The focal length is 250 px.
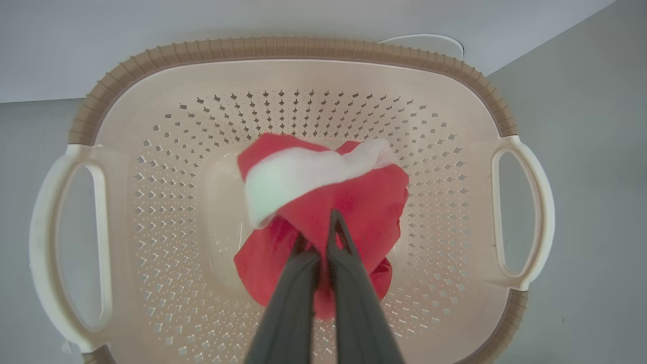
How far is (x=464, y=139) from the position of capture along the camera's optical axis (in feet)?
0.618

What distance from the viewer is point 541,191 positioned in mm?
141

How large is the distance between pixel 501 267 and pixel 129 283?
0.282 meters

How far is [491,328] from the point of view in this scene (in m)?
0.168

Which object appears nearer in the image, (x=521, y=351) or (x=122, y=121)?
(x=122, y=121)

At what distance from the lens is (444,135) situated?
201 millimetres

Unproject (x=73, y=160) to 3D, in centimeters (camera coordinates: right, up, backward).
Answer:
(-15.1, 1.0, -14.1)

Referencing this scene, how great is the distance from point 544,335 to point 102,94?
631mm

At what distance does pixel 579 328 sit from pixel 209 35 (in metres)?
0.658

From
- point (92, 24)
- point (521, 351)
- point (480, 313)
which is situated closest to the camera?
point (92, 24)

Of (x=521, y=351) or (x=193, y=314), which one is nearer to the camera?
(x=193, y=314)

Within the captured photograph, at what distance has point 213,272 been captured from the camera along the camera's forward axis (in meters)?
0.268

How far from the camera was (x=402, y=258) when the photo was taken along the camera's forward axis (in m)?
0.263

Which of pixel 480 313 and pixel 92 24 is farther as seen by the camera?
pixel 480 313

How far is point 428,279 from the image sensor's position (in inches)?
9.00

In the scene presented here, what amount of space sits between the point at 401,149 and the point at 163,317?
0.866ft

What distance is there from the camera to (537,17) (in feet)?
0.502

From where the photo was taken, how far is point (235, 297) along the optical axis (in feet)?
0.874

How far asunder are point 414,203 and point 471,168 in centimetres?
7.5

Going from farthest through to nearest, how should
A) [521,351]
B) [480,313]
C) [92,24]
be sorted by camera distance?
[521,351]
[480,313]
[92,24]

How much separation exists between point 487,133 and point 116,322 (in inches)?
11.53

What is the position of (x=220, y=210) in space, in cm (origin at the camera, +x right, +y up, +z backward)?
(-11.7, -3.9, -27.9)

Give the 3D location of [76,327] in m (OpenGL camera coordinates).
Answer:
(-0.150, -0.091, -0.138)
